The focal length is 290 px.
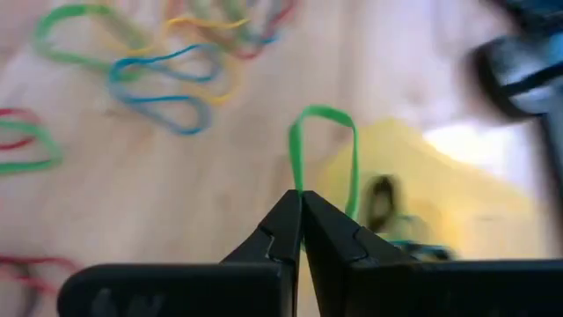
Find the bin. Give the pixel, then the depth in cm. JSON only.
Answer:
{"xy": [440, 202], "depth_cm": 28.6}

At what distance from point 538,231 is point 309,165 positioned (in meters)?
0.324

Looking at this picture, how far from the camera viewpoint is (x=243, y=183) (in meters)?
0.207

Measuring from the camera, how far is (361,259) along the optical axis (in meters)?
0.061

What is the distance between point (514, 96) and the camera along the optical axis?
1.222 feet

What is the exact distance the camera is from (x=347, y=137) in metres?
0.263

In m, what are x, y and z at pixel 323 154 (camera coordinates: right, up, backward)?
(0.037, 0.003, -0.245)

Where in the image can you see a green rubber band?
(325, 114)

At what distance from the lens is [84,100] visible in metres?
0.179

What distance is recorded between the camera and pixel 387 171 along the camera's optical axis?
0.883 feet

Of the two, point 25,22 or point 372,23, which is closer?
point 25,22

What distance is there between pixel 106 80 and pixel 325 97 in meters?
0.175

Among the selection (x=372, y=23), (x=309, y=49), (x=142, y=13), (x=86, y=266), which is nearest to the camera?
(x=86, y=266)

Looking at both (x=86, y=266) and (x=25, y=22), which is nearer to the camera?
(x=86, y=266)

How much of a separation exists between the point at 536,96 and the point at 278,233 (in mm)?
492

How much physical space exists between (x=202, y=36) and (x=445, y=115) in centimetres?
28.6

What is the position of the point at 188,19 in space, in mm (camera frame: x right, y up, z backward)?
(-73, 111, -229)

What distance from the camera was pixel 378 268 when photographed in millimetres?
52

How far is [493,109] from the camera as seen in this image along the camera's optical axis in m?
0.390
